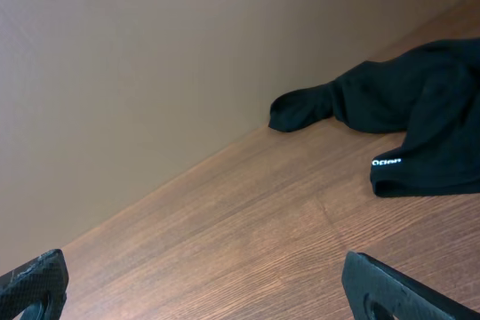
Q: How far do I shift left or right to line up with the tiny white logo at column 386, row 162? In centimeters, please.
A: The TCP must translate sideways to align with the tiny white logo at column 386, row 162, by 19.1 cm to the right.
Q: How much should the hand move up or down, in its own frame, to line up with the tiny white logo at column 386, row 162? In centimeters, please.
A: In gripper coordinates, the vertical correction needed to align with the tiny white logo at column 386, row 162 is 6.3 cm down.
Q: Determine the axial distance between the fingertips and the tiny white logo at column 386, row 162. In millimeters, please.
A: Counting only the direction the gripper points, the tiny white logo at column 386, row 162 is ahead of the jaw tips by 215 mm.
